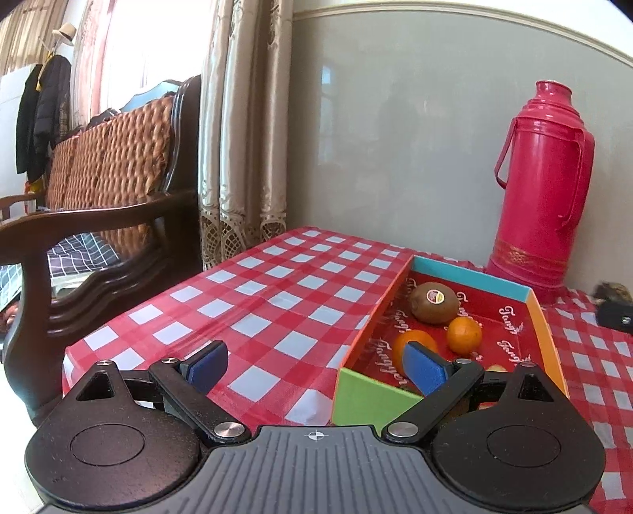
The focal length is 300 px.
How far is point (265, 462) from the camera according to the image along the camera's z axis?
1.98 inches

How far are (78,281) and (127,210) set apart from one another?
0.774ft

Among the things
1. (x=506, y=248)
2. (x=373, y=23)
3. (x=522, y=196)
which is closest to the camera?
(x=522, y=196)

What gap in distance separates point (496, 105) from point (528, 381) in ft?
1.906

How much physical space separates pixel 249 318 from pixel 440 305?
21.1cm

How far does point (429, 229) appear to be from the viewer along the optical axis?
0.585m

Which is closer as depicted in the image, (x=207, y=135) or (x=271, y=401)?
(x=271, y=401)

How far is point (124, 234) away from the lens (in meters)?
0.737

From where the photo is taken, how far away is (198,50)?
30.97 inches

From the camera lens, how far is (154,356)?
9.58 inches

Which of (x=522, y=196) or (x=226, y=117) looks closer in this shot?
(x=522, y=196)

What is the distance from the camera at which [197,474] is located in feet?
0.146

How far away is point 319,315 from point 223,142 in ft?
1.455

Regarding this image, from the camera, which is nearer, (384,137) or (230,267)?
(230,267)

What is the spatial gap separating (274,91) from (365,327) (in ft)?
1.863

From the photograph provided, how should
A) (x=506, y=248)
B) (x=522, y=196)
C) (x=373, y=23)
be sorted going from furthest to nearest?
(x=373, y=23)
(x=506, y=248)
(x=522, y=196)

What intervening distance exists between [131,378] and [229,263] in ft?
1.259

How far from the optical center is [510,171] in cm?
38.8

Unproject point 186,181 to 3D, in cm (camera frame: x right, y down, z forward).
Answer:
(-34.0, -24.0, 69.4)

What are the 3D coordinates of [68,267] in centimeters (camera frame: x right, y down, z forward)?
(-68.8, -1.8, 60.4)

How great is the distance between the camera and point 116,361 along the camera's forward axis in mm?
227

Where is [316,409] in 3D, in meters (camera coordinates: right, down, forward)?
(0.000, 0.104, 0.209)

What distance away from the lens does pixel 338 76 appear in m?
0.560
